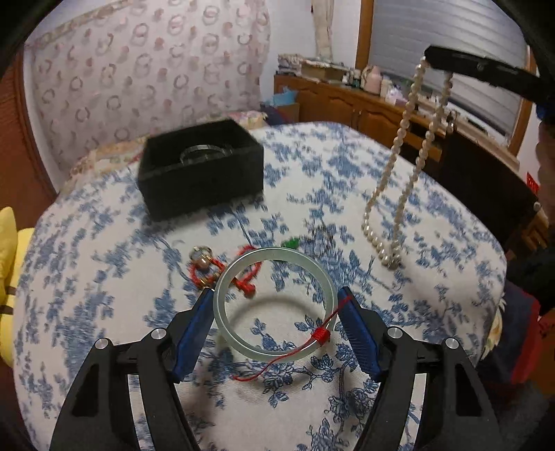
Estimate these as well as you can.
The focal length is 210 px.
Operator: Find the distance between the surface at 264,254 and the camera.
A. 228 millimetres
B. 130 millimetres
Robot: B.
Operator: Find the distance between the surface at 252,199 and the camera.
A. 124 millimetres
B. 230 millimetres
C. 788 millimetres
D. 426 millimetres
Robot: B.
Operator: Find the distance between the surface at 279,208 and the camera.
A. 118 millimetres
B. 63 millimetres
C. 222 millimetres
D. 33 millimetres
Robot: C.
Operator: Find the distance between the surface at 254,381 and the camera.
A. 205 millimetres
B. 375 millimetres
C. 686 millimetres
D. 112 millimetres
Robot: D.
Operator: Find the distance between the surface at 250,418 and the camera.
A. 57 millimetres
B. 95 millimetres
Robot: B.
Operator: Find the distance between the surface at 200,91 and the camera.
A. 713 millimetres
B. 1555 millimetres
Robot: B.
